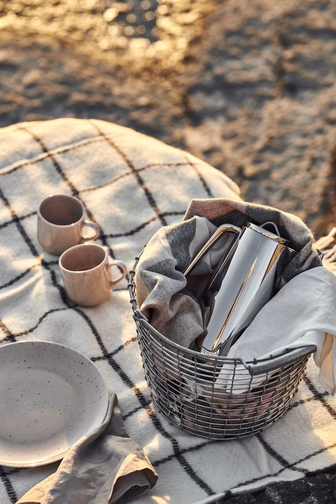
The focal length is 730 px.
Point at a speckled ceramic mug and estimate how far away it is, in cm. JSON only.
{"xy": [88, 273], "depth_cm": 138.5}
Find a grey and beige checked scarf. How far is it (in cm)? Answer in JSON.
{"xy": [186, 245], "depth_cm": 125.1}
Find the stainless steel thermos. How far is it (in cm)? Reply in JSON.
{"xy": [239, 282], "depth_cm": 120.4}
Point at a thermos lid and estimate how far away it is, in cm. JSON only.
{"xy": [267, 232], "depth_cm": 121.0}
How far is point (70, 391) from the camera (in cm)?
128.0
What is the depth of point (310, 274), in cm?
118.9
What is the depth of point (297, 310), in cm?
116.8
